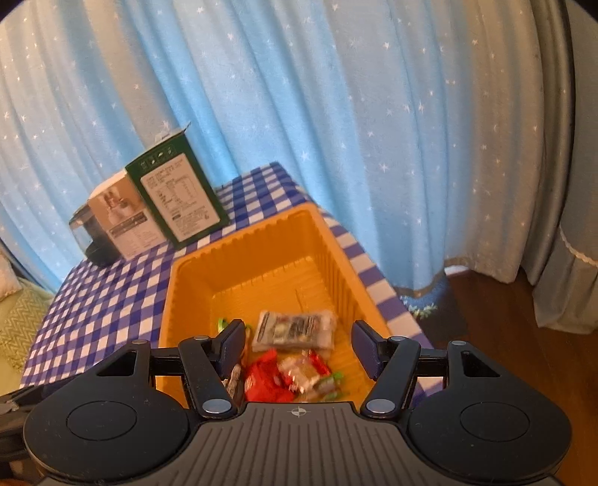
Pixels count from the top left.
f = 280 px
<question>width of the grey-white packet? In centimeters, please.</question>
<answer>3.9 cm</answer>
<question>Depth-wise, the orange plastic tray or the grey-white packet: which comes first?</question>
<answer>the grey-white packet</answer>
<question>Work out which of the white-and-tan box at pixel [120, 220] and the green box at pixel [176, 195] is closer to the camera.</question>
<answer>the green box</answer>
